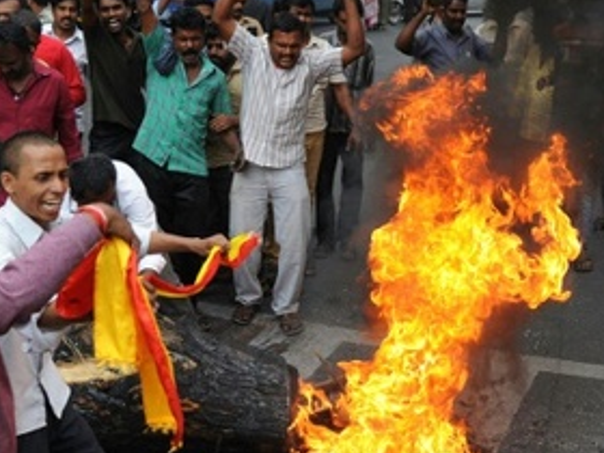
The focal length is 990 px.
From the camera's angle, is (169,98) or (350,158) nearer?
(169,98)

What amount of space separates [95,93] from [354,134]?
1.94 m

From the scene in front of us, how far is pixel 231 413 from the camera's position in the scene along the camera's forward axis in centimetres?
445

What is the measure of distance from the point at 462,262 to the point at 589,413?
1010 millimetres

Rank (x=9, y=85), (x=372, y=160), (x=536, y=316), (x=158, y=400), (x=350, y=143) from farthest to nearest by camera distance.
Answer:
(x=372, y=160), (x=350, y=143), (x=536, y=316), (x=9, y=85), (x=158, y=400)

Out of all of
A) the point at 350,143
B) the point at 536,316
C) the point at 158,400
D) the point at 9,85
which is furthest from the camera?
the point at 350,143

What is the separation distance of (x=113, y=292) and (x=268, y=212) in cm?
333

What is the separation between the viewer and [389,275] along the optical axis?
16.8 ft

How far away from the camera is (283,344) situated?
606 cm

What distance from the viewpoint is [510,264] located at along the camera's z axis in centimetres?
509

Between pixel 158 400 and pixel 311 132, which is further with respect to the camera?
pixel 311 132

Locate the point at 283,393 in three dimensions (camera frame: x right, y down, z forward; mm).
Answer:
(-78, 748, 4517)

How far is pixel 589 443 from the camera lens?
4.72 m

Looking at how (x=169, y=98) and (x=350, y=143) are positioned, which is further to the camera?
(x=350, y=143)

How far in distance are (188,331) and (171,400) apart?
4.61 feet

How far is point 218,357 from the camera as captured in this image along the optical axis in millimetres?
4670

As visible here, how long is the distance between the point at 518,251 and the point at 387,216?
7.81 feet

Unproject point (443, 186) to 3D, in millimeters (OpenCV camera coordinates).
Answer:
(828, -234, 5734)

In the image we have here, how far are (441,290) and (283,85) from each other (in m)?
1.79

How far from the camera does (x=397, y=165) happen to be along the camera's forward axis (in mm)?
6874

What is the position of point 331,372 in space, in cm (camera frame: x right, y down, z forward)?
(15, 75, 515)

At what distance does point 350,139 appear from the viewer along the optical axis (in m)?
7.52

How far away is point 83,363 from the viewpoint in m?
4.58
